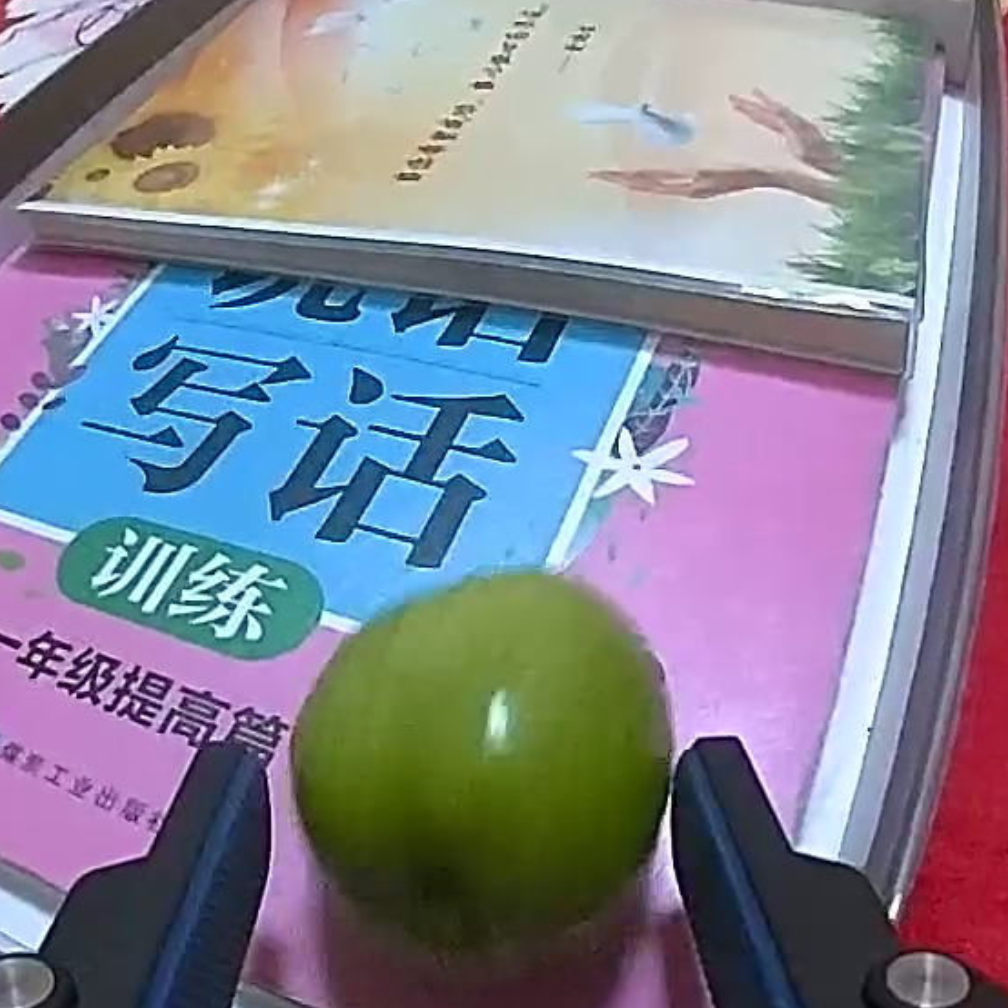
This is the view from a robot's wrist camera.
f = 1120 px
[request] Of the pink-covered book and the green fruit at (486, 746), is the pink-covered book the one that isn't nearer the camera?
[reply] yes
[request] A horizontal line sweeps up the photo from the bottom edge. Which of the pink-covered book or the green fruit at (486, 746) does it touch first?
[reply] the green fruit
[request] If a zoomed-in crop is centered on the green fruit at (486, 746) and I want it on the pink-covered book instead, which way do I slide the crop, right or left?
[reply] left
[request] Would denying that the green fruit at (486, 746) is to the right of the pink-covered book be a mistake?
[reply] yes
